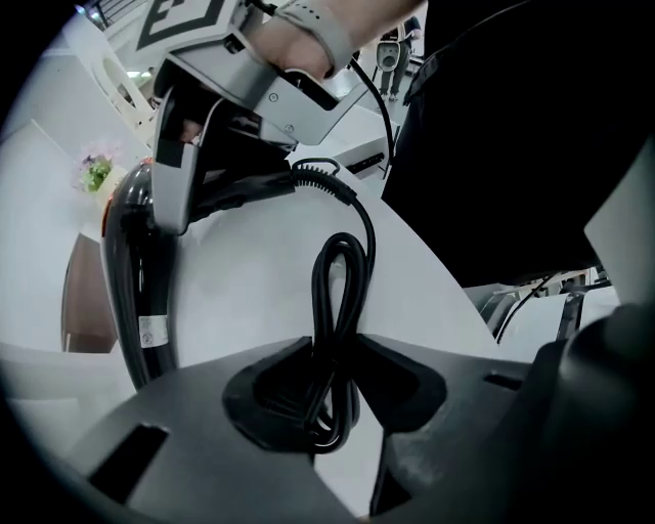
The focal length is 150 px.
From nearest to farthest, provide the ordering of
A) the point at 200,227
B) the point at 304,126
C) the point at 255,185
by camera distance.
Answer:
the point at 304,126
the point at 255,185
the point at 200,227

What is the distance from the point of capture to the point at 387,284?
13.0 centimetres

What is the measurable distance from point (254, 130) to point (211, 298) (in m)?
0.15

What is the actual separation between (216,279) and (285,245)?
0.255 ft

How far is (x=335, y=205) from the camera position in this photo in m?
0.16

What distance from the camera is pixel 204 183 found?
0.313ft

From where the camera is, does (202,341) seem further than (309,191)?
No

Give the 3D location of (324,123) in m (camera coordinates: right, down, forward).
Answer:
(-0.003, -0.092, 0.083)

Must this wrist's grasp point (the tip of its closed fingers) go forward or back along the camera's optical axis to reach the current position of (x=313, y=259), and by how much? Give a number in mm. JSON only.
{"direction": "forward", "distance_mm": 27}

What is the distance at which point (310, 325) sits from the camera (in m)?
0.12

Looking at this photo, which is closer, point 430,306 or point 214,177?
point 214,177

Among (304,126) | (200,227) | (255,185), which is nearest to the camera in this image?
(304,126)

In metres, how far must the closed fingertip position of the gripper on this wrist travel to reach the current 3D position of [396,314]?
0.05

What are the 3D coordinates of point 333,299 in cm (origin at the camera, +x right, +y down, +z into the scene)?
(0.3, 2.9, 11.8)

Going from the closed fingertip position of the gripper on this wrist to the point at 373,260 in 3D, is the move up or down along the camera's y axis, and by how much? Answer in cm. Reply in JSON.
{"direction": "up", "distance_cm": 5.4}

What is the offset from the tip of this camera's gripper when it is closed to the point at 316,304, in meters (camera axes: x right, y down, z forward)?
(-0.017, -0.021, 0.005)

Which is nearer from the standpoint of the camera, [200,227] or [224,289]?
[224,289]

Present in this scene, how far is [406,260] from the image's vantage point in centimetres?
13.5

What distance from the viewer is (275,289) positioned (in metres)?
0.13

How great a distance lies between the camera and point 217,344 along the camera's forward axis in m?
0.11

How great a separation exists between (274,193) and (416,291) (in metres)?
0.15

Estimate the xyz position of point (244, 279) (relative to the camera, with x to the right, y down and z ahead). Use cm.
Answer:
(-7.8, 1.7, 13.2)

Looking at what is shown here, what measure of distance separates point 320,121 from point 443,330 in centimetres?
19.0

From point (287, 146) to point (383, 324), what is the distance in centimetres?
16.5

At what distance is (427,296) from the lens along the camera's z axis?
0.12 m

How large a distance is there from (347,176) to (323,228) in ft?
0.26

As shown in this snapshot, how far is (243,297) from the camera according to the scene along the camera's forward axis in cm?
12.7
